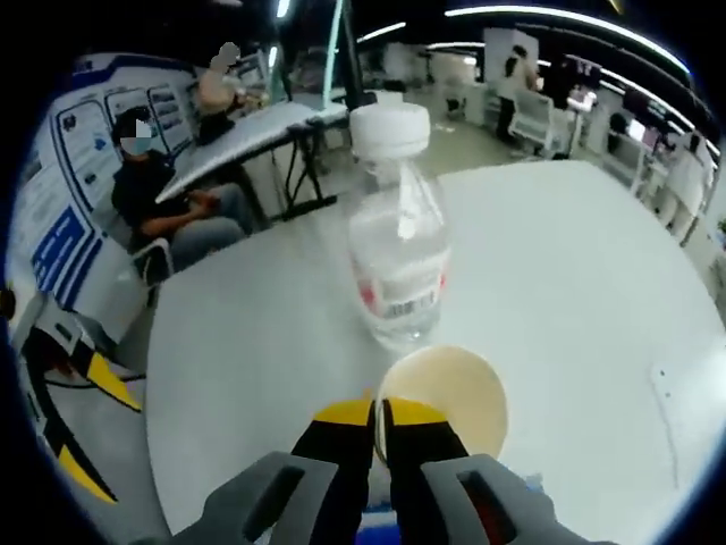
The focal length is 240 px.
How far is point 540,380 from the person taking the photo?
162 mm

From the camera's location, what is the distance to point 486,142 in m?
2.454

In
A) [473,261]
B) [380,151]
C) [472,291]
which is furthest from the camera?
[473,261]

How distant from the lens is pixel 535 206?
320 mm

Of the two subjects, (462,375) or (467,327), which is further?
(467,327)

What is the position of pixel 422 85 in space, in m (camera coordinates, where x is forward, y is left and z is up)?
(3.093, -0.841, 3.451)

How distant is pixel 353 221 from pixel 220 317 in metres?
0.220

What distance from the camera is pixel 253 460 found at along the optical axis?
0.459 feet

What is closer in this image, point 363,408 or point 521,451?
point 363,408

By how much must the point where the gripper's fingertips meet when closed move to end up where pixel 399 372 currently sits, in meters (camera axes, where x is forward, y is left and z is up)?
(-0.018, -0.001, 0.012)

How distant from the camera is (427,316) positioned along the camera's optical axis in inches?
6.11

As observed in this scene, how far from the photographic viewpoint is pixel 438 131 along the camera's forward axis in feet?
8.958

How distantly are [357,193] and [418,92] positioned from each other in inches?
182.24

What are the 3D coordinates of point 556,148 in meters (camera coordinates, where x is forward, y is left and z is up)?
(1.565, -1.785, 1.321)

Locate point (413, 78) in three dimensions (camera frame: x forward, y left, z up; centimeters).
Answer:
(306.7, -68.9, 360.7)

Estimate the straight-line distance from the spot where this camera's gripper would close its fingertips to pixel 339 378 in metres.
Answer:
0.076

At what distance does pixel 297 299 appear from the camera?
244 mm

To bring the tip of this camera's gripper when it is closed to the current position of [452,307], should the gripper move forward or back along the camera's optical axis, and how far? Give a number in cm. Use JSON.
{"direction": "forward", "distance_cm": 9.4}

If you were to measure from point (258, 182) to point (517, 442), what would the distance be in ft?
5.768

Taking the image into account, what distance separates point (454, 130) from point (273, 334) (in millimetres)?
3595

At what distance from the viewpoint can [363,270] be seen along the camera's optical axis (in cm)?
12.0

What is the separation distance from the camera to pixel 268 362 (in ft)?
0.654

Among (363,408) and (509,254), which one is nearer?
(363,408)

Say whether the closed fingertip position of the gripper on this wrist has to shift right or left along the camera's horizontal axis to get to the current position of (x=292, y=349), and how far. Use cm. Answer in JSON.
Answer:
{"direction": "left", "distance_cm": 8.8}

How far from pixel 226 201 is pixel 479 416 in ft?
4.653

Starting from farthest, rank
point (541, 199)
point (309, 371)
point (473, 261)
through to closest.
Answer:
point (541, 199) > point (473, 261) > point (309, 371)

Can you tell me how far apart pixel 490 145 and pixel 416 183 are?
3162 mm
